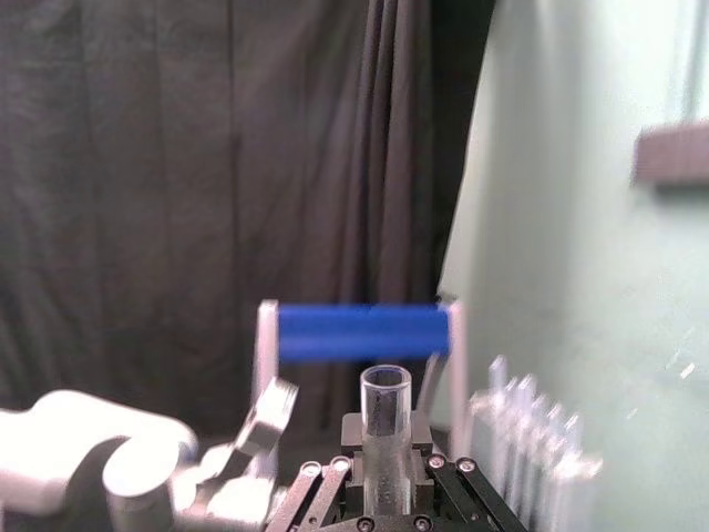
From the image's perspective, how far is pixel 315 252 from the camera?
990 millimetres

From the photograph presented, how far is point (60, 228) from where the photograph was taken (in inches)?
36.15

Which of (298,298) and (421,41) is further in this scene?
(298,298)

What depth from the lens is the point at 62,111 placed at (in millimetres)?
900

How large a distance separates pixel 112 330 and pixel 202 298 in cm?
20.4

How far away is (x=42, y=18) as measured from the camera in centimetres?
85.1

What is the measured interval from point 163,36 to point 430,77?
0.560 metres

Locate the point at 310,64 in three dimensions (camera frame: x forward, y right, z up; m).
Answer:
(0.954, -0.106, 0.457)

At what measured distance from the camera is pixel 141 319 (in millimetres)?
950

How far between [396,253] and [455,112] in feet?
1.188

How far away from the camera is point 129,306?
945 millimetres

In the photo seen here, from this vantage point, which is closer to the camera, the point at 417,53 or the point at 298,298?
the point at 417,53

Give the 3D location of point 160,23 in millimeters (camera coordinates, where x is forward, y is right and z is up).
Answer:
(889, -409, 513)

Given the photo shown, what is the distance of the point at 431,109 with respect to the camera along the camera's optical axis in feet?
2.967

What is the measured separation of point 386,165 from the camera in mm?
916

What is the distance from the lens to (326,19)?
3.089 feet

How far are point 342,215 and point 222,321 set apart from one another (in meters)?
0.358

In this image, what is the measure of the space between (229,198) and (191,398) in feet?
1.500

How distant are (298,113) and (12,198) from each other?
61.8 centimetres

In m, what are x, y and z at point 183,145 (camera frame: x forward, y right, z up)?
(0.937, -0.379, 0.275)
